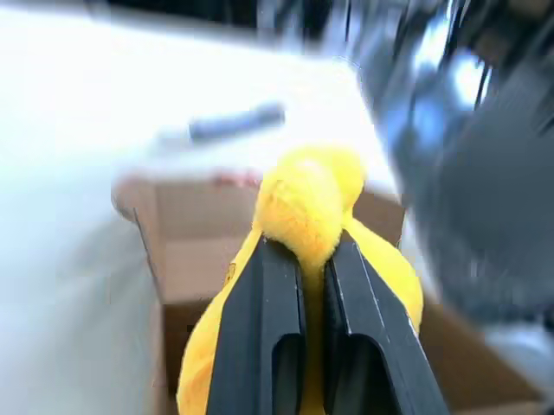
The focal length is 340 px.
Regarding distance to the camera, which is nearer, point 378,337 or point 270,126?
point 378,337

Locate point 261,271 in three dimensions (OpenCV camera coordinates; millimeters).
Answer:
(-3, 12, 66)

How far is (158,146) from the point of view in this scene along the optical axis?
0.33 m

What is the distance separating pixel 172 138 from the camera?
0.34 metres

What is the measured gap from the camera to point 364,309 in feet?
0.20

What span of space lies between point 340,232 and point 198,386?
45mm

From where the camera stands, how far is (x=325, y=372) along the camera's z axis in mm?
67

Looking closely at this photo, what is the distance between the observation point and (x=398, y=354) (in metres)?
0.06

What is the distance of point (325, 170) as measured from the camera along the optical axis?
3.14 inches

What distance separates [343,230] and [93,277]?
0.604 feet

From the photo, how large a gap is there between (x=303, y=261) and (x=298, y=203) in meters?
0.01

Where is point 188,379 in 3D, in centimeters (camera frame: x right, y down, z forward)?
(-2.0, 3.9, 7.8)

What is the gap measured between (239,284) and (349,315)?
0.02 metres

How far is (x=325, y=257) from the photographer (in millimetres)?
70

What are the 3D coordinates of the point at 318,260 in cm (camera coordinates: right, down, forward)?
(0.9, 1.1, 7.0)

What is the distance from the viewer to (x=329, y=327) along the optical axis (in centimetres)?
6.4

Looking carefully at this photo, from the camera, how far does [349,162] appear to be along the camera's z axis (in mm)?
90

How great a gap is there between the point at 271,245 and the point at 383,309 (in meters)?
0.03
